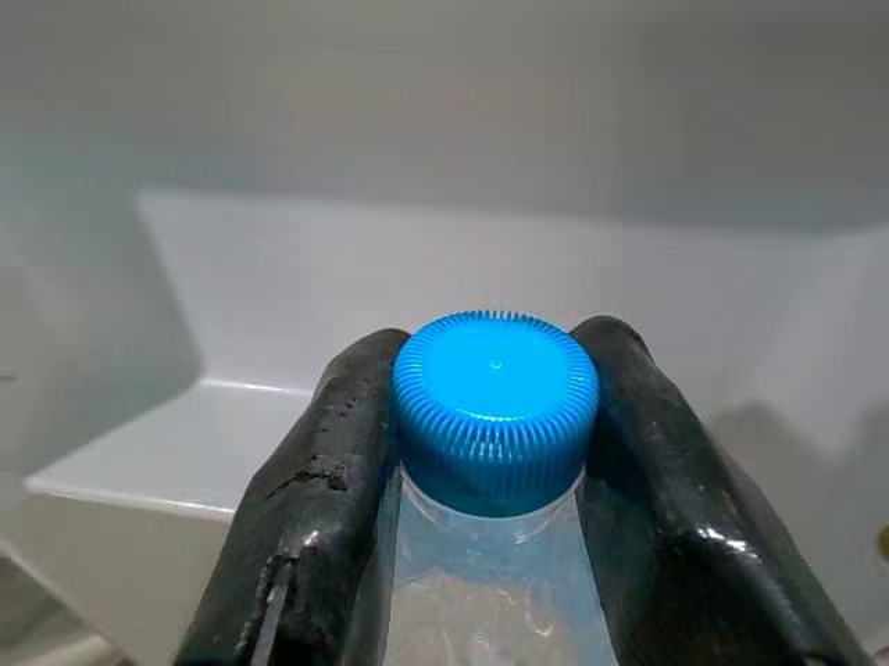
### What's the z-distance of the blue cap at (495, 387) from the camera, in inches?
3.0 inches.

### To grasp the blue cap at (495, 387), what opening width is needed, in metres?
0.026 metres.

